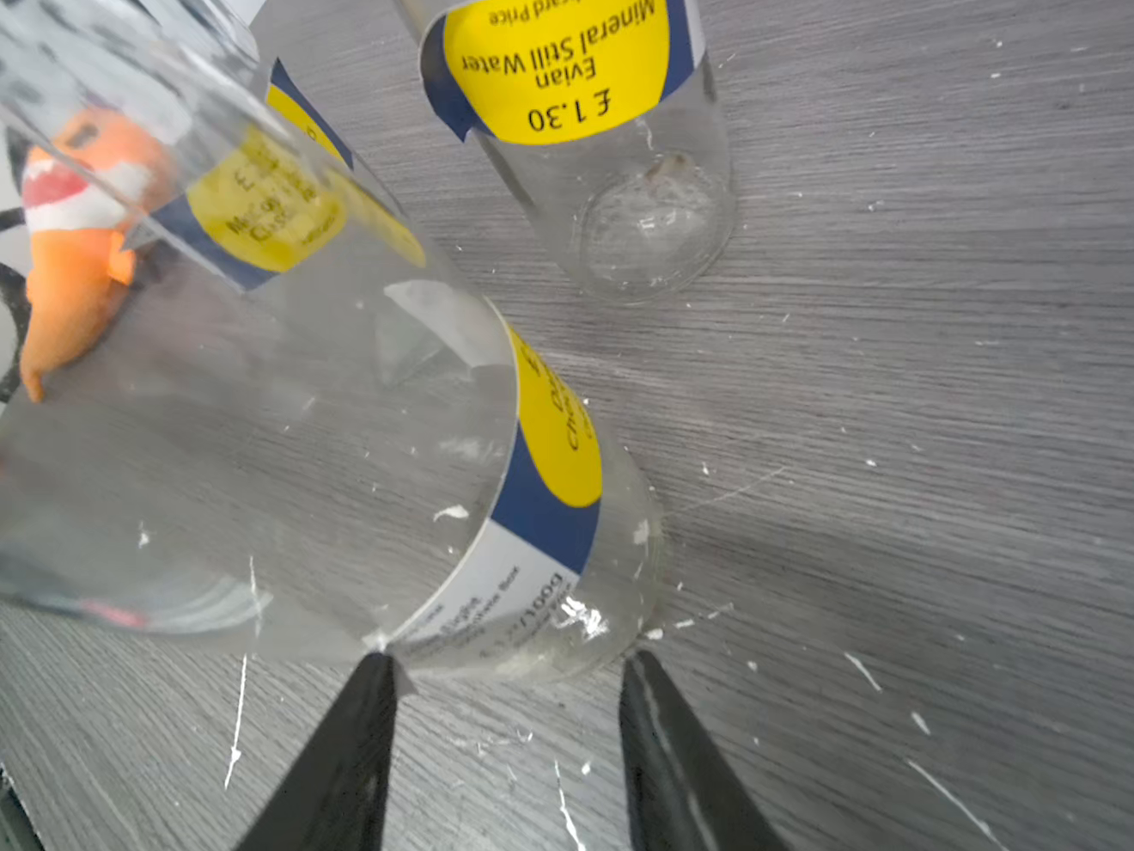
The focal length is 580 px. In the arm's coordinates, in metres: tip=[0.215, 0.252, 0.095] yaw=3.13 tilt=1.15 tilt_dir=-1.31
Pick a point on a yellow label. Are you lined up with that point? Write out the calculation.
Yellow label: at (557, 426)
Where the gripper would land if it went straight down: (676, 717)
Error right in the image: about 0.011 m (measured in the arm's xy plane; from this camera angle, the point appears left of the landing spot)
Error up in the image: about 0.038 m
Image right, in the arm's axes = (cos(yaw), sin(yaw)) = (cos(3.13), sin(3.13)) = (-1.000, 0.012)
Image up, in the arm's axes = (-sin(yaw), cos(yaw)) = (-0.012, -1.000)
Move = error right * image right + error up * image up = 0.011 * (-1.000, 0.012) + 0.038 * (-0.012, -1.000) = (-0.011, -0.038) m
New position = tip + move = (0.215, 0.252) + (-0.011, -0.038) = (0.204, 0.214) m
Length of the move = sqrt((-0.011)^2 + (-0.038)^2) = 0.040 m
Lined up (within 0.02 m)? 0.040 >= 0.02, so no
